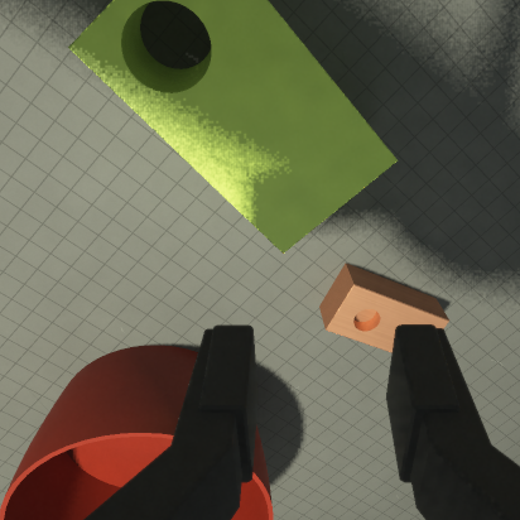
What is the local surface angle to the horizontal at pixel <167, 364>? 81 degrees
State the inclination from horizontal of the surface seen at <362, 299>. 0 degrees
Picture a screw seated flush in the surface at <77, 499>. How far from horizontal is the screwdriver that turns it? 9 degrees
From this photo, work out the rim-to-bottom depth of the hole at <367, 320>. 0.9 centimeters
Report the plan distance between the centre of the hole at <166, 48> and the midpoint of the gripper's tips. 6.3 centimeters
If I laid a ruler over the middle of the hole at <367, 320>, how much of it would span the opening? 1.5 centimeters
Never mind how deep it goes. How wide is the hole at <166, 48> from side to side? 3.3 centimeters
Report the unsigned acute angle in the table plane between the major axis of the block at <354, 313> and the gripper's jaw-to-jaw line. 27 degrees
